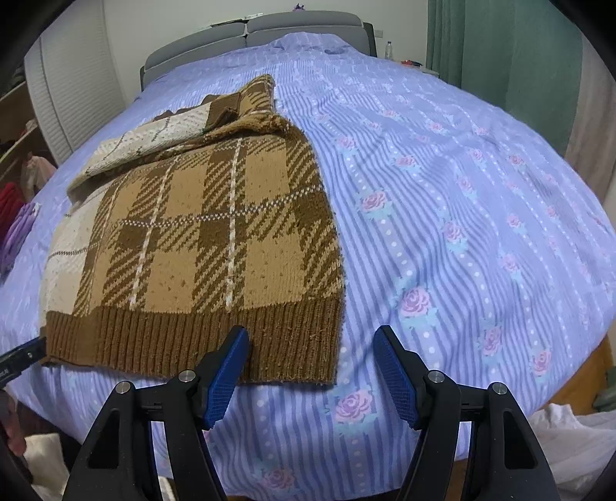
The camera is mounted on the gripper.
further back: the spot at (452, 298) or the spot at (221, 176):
the spot at (221, 176)
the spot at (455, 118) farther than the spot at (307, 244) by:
11.1 cm
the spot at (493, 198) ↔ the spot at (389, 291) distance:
15.1 cm
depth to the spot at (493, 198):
16.6 cm
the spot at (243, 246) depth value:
15.6 cm
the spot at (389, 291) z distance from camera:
13.0 cm
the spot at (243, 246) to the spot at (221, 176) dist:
8.2 cm
